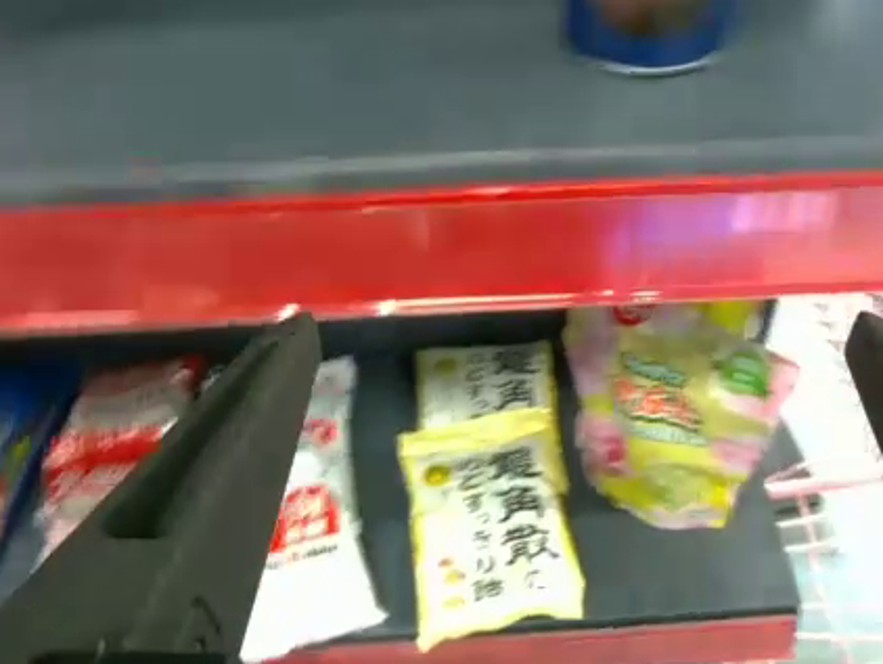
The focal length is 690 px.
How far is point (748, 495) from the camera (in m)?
0.54
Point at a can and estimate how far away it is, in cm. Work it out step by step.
Position in the image: (647, 28)
Opposite edges: (565, 29), (729, 29)
Span in the image = 729 - 565 = 164 px
True span ≈ 5.9 cm
Depth = focal length * true span / span in the image = 690 * 5.9 / 164 = 24.8 cm
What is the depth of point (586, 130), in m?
0.23
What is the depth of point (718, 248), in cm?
22.9
